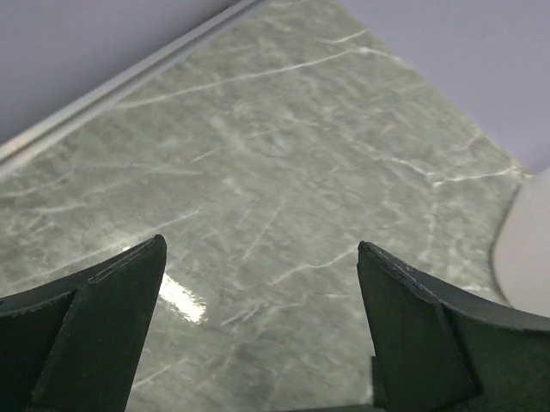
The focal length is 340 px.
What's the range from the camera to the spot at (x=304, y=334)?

Around 30.0 cm

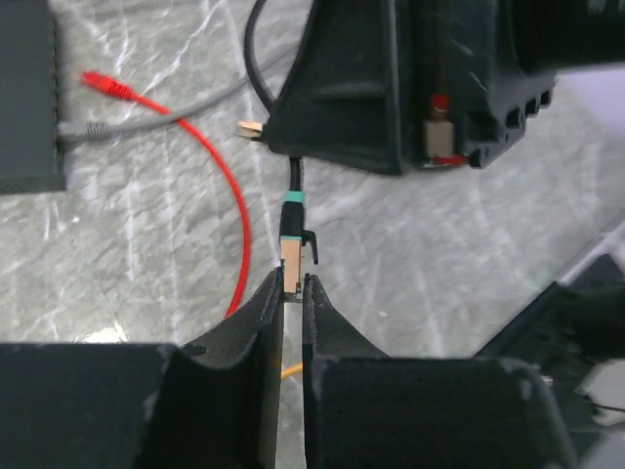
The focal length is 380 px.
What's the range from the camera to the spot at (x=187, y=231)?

Around 29.3 cm

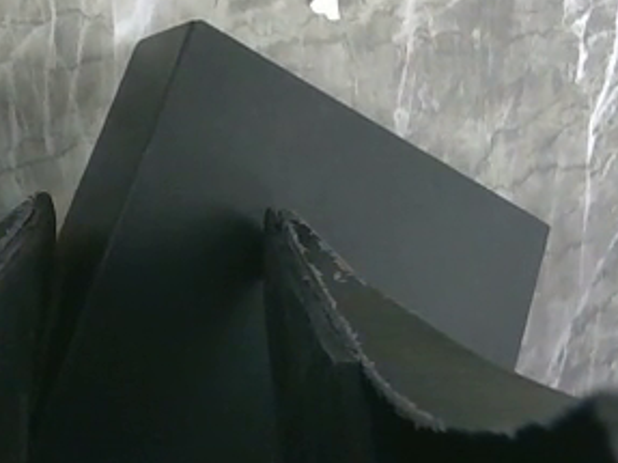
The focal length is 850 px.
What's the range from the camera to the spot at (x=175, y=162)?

Around 14.3 cm

